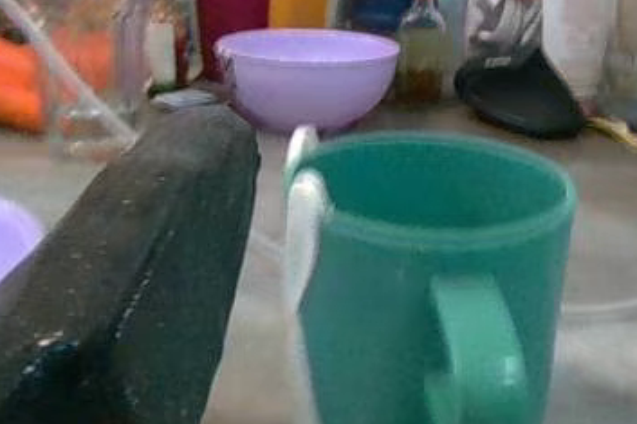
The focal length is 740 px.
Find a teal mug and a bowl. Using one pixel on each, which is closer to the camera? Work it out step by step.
Teal mug: pixel (426, 255), depth ≈ 17.4 cm
Bowl: pixel (289, 78), depth ≈ 53.1 cm
Comparison: 17.4 < 53.1
Answer: teal mug
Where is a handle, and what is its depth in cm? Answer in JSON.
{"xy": [479, 396], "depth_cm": 15.7}
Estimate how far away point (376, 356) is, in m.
0.183
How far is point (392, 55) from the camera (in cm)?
57.1
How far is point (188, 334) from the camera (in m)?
0.073
